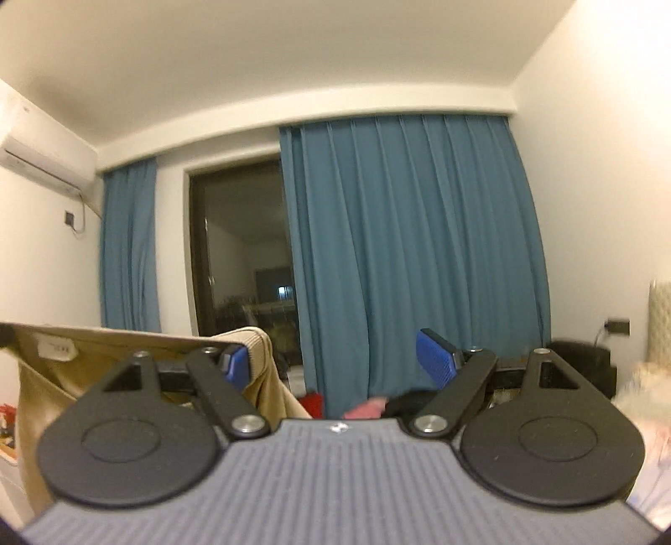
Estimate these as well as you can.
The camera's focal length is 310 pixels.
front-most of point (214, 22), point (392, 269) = Point (214, 22).
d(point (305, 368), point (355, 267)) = 0.65 metres.
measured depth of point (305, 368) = 1.69 metres.
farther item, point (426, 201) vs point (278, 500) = Point (426, 201).
